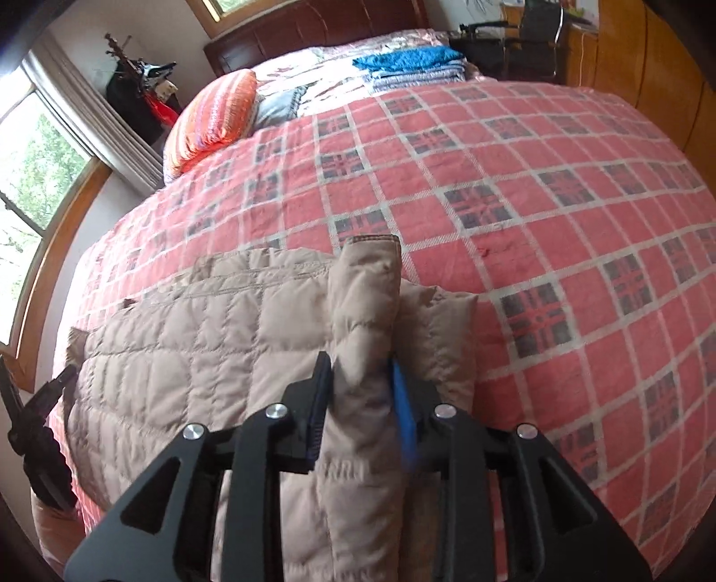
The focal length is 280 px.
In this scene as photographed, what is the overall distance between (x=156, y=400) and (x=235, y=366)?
101mm

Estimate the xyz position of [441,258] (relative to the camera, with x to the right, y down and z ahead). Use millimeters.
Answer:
(58, -25, 188)

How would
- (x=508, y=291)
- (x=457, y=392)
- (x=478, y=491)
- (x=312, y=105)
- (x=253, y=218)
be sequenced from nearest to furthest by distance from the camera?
(x=478, y=491) < (x=457, y=392) < (x=508, y=291) < (x=253, y=218) < (x=312, y=105)

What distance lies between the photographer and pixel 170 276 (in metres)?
0.277

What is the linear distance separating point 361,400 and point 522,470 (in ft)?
0.222

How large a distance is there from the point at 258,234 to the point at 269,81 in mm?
1876

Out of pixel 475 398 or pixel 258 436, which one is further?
pixel 475 398

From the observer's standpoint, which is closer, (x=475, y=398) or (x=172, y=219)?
(x=475, y=398)

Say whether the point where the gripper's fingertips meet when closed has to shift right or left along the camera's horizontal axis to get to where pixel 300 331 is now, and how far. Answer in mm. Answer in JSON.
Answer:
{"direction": "left", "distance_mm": 34}

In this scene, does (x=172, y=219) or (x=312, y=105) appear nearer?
(x=172, y=219)

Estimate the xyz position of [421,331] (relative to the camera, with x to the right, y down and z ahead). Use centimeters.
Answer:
(3.0, 1.8, 12.9)

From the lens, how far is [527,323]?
5.98 inches

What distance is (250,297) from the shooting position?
174 mm

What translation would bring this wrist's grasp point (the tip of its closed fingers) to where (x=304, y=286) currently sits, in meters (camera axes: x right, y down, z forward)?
(-0.035, -0.041, 0.038)

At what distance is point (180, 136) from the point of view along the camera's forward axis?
908 millimetres

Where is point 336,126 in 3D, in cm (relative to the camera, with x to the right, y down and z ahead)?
(-2.9, -21.4, 30.7)

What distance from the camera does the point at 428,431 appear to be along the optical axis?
0.070 m

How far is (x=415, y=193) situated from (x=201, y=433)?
0.221 m

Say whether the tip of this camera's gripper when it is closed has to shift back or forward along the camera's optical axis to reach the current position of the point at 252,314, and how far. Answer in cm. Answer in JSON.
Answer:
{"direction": "forward", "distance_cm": 3.8}

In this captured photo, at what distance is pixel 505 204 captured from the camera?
0.621ft

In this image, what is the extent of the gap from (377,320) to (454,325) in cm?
4.3

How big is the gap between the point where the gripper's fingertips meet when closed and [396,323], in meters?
0.027

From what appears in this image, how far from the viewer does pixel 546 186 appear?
0.185 m

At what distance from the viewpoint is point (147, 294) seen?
0.938 ft

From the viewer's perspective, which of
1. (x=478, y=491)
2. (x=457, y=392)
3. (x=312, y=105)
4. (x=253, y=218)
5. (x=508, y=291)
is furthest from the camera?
(x=312, y=105)

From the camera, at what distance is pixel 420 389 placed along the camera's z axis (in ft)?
0.287

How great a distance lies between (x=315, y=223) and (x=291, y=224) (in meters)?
0.025
